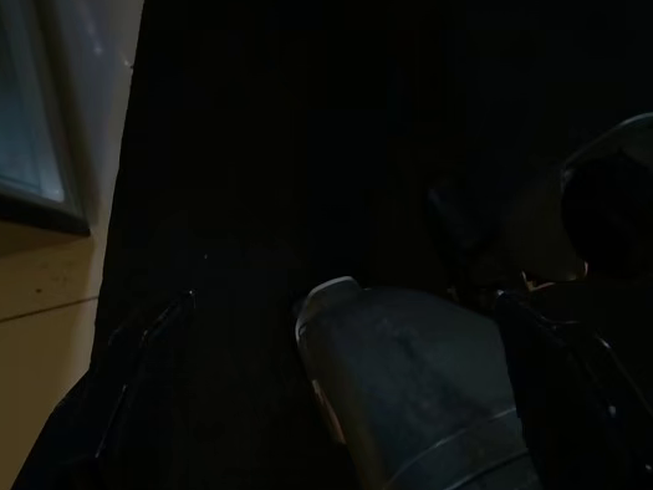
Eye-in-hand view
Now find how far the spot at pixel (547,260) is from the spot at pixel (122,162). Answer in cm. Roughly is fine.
54 centimetres
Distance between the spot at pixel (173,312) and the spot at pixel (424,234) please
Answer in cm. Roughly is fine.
Roughly 65 centimetres.
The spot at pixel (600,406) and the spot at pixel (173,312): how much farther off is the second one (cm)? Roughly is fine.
Roughly 2 centimetres farther from the camera.
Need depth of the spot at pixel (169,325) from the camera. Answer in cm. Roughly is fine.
It's about 9 centimetres away.
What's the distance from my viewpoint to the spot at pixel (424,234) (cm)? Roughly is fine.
72 centimetres from the camera.
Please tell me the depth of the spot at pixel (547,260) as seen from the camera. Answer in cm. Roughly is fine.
I'd estimate 42 centimetres.
